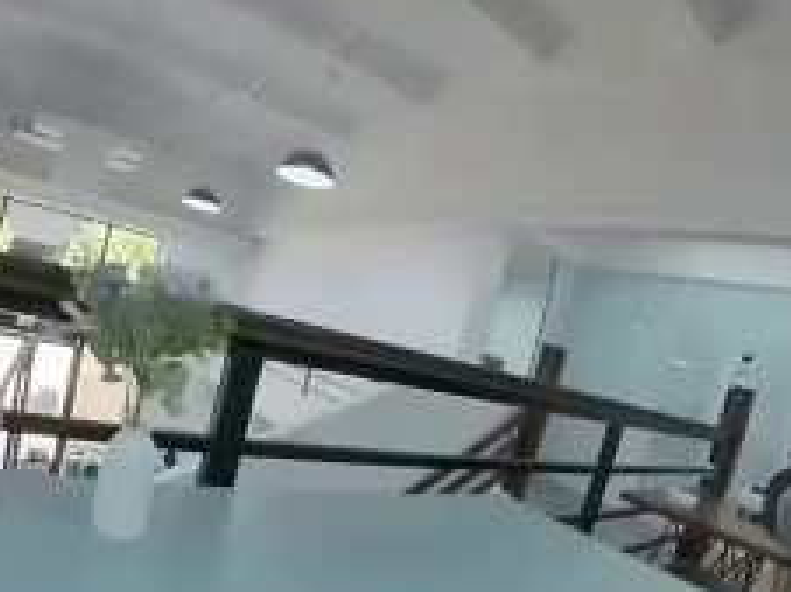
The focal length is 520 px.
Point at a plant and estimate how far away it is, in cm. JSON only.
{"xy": [155, 324], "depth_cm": 55.0}
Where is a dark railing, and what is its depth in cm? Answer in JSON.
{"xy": [15, 278], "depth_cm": 63.4}
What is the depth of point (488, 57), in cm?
415.6
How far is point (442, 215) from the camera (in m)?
4.56
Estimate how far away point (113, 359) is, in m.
0.56
